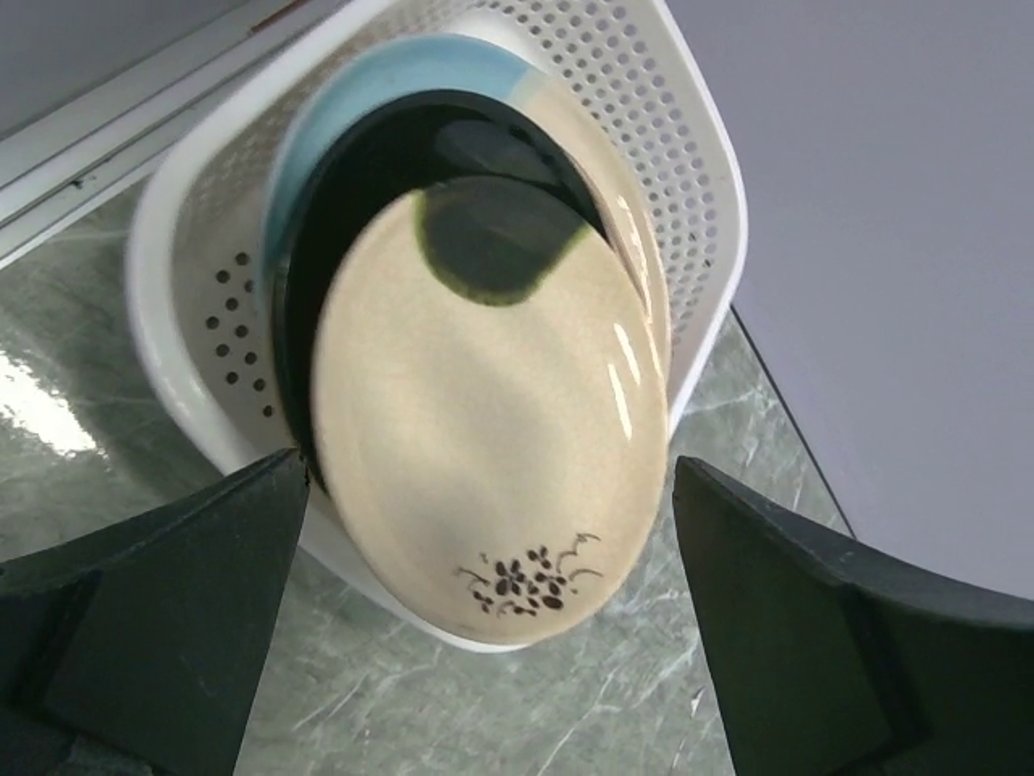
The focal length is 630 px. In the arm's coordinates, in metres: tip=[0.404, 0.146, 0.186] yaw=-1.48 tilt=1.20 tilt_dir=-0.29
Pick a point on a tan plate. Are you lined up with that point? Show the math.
Tan plate: at (490, 411)
Going straight down, the gripper lands at: (380, 471)
Error right in the picture ≈ 0.038 m
Error up in the picture ≈ 0.022 m
Picture right, in the arm's axes = (cos(yaw), sin(yaw)) = (cos(-1.48), sin(-1.48)) = (0.091, -0.996)
Picture up, in the arm's axes = (-sin(yaw), cos(yaw)) = (0.996, 0.091)
Move = error right · picture right + error up · picture up = 0.038 · (0.091, -0.996) + 0.022 · (0.996, 0.091) = (0.025, -0.036) m
Target = tip + move = (0.404, 0.146) + (0.025, -0.036) = (0.429, 0.110) m
Length of the move = √(0.025² + (-0.036)²) = 0.044 m
Lined up (within 0.02 m)? 0.044 ≥ 0.02, so no
